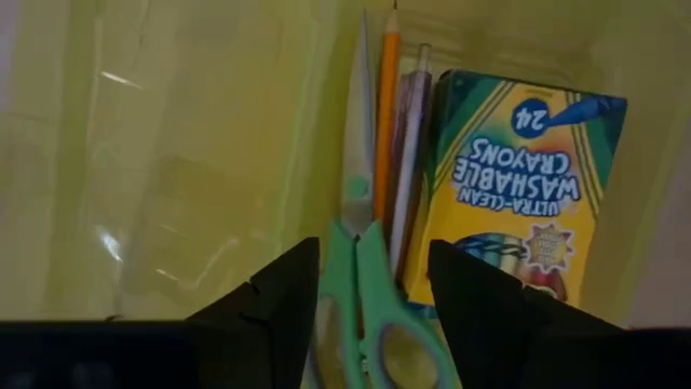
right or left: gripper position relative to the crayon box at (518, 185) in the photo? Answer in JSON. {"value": "left"}
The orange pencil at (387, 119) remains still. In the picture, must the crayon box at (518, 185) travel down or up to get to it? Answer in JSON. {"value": "up"}
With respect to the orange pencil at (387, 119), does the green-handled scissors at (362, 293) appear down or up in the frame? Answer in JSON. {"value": "down"}
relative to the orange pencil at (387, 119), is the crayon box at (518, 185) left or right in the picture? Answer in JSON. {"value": "right"}
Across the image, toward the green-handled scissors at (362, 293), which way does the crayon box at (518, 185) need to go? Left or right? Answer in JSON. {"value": "left"}
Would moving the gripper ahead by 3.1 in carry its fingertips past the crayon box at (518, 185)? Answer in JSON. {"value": true}
